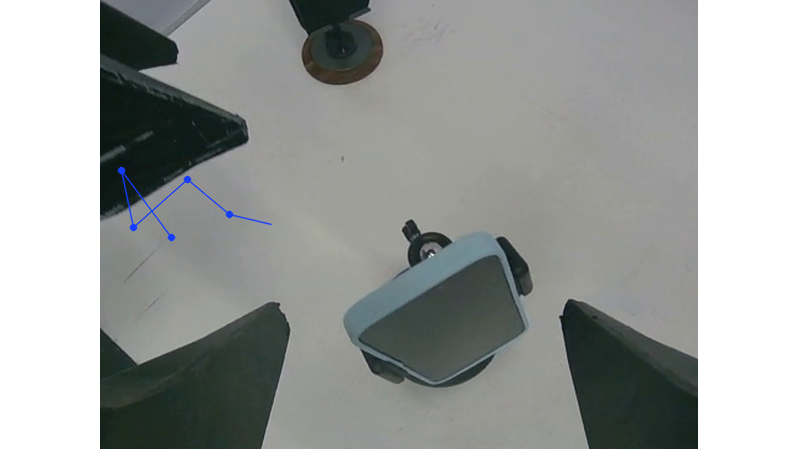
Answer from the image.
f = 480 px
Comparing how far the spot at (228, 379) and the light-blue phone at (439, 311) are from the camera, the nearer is the spot at (228, 379).
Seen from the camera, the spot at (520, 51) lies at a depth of fifty-five centimetres.
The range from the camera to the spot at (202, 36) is sixty centimetres.
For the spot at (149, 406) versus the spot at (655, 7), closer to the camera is the spot at (149, 406).
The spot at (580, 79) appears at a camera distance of fifty-two centimetres.
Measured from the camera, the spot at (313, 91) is fifty-five centimetres away.
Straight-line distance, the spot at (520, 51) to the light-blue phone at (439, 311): forty-two centimetres.
